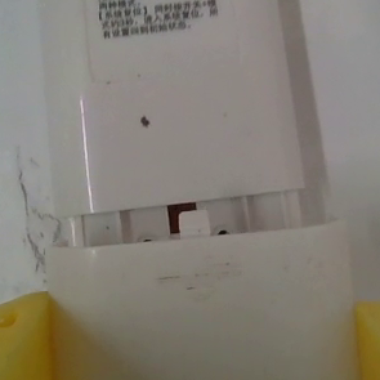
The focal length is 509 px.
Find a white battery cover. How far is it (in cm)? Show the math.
Pixel: (202, 326)
Opposite edges: (56, 347), (352, 320)
Span in the image = √((352 − 56)² + (347 − 320)²) = 297 px
Real span ≈ 5.0 cm
Distance from the camera = focal length × real span / span in the image = 509 × 5.0 / 297 = 8.6 cm
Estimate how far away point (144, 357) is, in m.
0.083
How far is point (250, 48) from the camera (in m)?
0.107
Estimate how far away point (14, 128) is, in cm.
12.1
